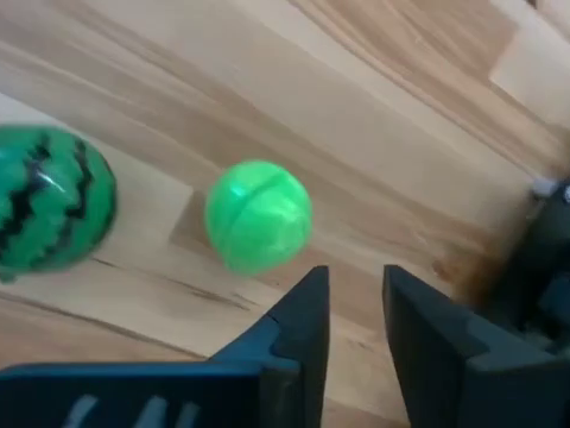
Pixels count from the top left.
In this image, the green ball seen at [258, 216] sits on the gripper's left.
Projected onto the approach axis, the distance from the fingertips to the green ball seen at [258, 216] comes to 2.3 in.
